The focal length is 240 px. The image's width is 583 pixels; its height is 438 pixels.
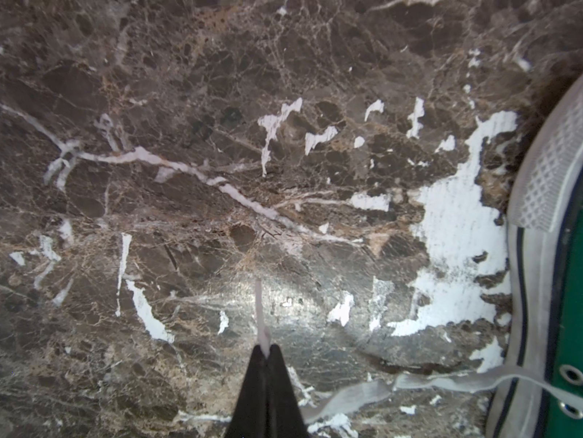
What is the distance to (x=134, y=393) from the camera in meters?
0.167

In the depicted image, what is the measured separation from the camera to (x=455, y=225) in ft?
0.539

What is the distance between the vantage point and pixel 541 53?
14.9cm

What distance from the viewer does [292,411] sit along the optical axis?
0.064m

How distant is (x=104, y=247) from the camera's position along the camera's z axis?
14.6cm

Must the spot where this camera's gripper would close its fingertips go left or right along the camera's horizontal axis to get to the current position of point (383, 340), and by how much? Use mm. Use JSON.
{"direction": "right", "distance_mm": 73}

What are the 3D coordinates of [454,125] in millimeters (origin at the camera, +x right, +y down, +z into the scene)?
(92, -50, 152)

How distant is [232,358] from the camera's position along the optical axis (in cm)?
16.8

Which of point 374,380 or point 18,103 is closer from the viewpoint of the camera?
point 18,103

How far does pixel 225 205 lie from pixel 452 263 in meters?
0.148

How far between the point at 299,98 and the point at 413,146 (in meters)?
0.072

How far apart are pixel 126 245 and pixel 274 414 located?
0.137m

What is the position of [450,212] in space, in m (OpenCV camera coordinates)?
(0.096, -0.004, 0.162)

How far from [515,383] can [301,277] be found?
150mm

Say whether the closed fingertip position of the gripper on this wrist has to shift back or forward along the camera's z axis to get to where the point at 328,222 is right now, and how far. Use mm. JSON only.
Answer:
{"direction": "forward", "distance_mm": 63}

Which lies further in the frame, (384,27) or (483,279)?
(483,279)

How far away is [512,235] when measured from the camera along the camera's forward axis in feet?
0.532

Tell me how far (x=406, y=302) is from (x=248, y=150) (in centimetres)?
13.8

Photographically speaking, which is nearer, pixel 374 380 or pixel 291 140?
pixel 291 140

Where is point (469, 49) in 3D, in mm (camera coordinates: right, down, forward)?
(96, -86, 145)

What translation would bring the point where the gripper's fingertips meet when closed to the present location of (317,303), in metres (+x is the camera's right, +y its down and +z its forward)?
(0.028, 0.001, 0.073)

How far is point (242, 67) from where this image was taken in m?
0.135

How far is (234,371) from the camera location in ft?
0.559

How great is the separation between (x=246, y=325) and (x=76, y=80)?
174 mm

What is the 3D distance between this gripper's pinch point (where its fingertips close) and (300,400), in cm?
11.4
